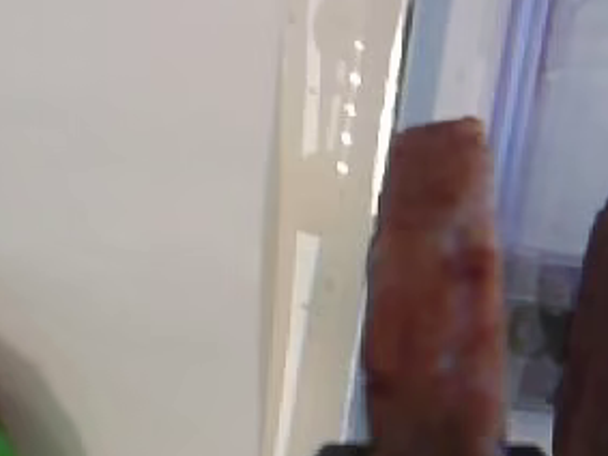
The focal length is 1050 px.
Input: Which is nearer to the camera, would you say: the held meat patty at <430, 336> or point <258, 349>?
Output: The held meat patty at <430, 336>, I think.
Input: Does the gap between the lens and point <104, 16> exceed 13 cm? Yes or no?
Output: Yes
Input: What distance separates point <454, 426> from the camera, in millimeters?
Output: It's roughly 99 mm from the lens.
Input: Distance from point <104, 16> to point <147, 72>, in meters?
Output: Somewhere around 0.014 m.
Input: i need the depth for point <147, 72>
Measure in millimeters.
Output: Maybe 238 mm.
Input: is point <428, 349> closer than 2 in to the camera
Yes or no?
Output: No
